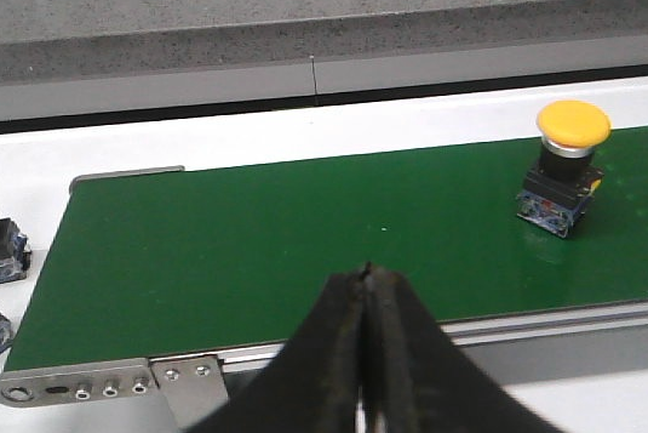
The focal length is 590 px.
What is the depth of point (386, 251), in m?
0.356
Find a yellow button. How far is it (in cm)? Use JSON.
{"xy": [571, 123], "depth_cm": 32.7}
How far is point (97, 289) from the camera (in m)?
0.343
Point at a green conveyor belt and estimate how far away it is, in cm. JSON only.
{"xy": [181, 262], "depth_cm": 35.6}
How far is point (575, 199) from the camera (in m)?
0.338
